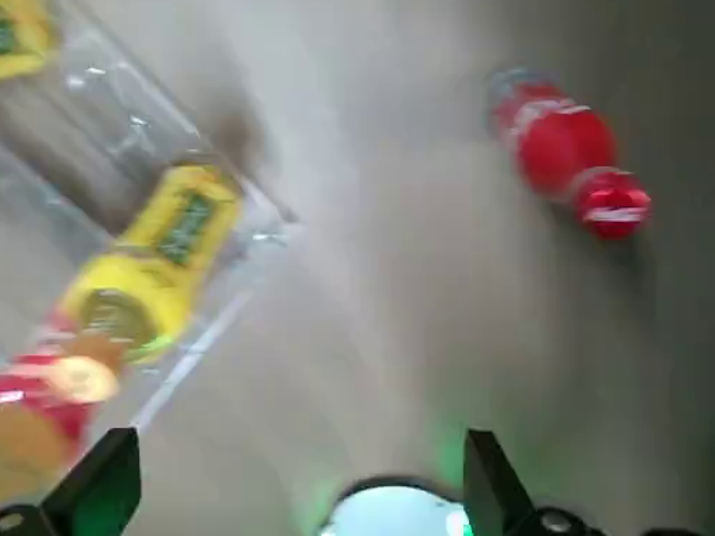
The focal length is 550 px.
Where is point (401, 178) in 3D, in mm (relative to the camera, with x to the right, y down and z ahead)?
(34, -69, 427)

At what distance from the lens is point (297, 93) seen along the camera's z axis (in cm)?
39.5

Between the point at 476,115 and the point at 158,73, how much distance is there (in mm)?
233

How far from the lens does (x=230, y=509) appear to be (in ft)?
2.15

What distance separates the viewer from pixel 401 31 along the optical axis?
14.62 inches

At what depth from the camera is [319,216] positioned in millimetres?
448

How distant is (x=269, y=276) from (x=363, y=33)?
0.705ft

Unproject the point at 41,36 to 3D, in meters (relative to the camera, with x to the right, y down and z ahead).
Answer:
(-0.224, -0.165, 0.377)

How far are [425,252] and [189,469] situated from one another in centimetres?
38.1

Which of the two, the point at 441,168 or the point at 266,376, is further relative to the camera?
the point at 266,376

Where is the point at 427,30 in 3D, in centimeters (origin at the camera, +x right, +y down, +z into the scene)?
(4.7, -16.0, 37.0)

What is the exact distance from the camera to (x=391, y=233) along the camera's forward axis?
454 mm

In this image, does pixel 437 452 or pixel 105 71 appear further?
pixel 437 452

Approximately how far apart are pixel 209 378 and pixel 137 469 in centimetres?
41.9

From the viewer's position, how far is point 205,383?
55.0cm

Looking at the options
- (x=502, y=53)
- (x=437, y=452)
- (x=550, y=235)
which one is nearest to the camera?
(x=502, y=53)

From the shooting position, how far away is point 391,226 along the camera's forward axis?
0.45 meters

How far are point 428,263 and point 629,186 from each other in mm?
242

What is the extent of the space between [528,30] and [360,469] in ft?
1.52

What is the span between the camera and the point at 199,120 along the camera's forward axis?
0.41 meters

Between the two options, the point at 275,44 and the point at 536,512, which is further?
the point at 275,44

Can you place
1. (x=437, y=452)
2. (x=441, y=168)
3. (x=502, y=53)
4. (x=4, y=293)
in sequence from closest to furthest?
(x=502, y=53) → (x=441, y=168) → (x=4, y=293) → (x=437, y=452)

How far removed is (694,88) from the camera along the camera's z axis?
0.39m
